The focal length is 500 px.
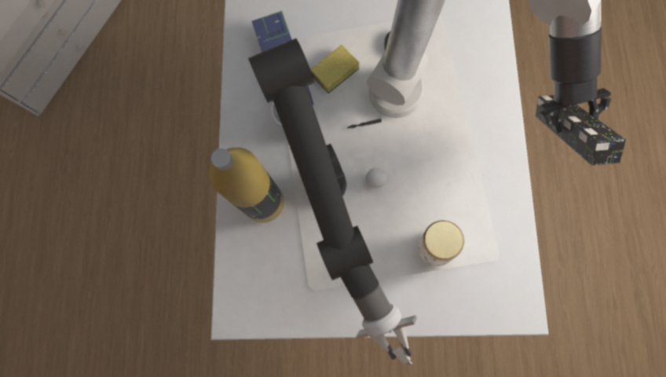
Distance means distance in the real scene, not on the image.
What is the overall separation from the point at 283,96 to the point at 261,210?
0.321m

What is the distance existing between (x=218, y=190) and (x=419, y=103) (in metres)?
0.484

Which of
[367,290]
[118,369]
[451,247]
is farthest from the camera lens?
[118,369]

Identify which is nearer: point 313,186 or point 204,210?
point 313,186

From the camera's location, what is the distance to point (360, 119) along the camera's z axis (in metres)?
1.093

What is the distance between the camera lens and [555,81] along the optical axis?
774 mm

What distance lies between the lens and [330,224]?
2.483 feet

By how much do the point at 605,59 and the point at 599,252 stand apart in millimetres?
772

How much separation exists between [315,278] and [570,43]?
0.617 metres

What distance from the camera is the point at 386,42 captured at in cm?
111.3

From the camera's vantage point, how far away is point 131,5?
7.309ft

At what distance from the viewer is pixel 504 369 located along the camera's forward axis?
174.0 centimetres

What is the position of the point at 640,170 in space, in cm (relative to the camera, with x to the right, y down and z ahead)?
(114.4, -6.6, 187.2)

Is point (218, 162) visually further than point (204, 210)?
No

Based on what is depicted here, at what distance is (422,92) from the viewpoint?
1.061m

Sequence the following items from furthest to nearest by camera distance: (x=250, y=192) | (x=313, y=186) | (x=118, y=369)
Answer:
(x=118, y=369) → (x=250, y=192) → (x=313, y=186)

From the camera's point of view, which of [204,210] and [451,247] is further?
[204,210]

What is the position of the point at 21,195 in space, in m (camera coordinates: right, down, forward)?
(-1.265, 0.030, 2.045)

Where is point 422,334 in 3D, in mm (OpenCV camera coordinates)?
(173, 284, 976)

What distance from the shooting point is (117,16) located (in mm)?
2220

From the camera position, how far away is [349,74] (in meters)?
1.109

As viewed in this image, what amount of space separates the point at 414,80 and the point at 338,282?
1.396ft
